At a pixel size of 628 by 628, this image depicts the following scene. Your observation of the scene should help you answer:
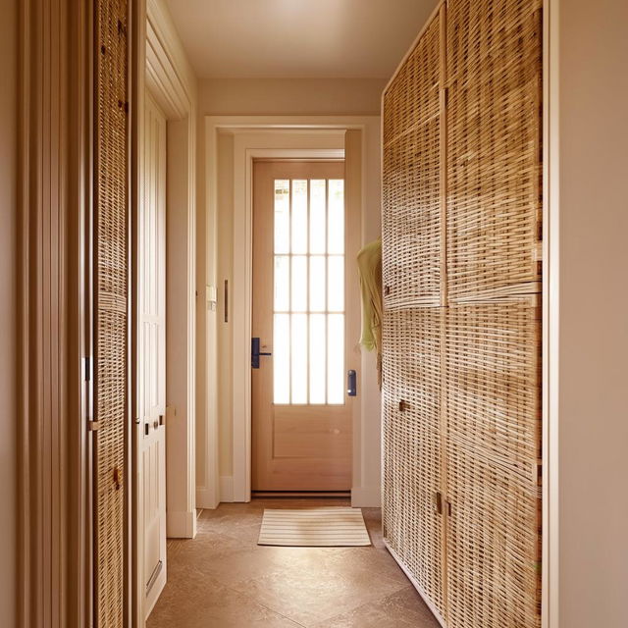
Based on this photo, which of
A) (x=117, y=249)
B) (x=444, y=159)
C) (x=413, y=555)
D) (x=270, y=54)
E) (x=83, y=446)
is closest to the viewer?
(x=83, y=446)

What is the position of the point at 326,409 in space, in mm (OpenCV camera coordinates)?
(81, 634, 4051)

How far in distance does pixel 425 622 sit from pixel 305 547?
0.95 metres

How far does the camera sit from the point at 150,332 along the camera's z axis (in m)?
2.73

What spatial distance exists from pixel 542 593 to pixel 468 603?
53 cm

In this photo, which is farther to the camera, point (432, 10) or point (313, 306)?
point (313, 306)

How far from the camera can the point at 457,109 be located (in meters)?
2.07

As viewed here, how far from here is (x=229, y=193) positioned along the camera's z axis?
3928 millimetres

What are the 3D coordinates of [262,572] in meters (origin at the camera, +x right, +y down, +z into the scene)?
(-0.24, 1.20, 2.84)

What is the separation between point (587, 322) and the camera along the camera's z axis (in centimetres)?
128

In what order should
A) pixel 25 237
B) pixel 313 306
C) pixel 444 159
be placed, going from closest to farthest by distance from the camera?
pixel 25 237 → pixel 444 159 → pixel 313 306

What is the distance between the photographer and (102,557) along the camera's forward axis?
1.59 meters

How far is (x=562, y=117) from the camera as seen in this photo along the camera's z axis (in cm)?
137

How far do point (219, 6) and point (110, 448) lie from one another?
2.12m

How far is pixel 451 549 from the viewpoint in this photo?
210 centimetres

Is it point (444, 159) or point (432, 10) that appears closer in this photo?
point (444, 159)

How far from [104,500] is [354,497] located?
7.92 ft

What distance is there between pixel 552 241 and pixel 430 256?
910 millimetres

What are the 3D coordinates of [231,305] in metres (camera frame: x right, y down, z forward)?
(-0.53, -0.05, 3.91)

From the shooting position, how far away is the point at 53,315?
4.36 ft

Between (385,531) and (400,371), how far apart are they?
0.91 metres

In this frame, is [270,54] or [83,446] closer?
[83,446]

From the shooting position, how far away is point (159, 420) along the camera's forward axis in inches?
111
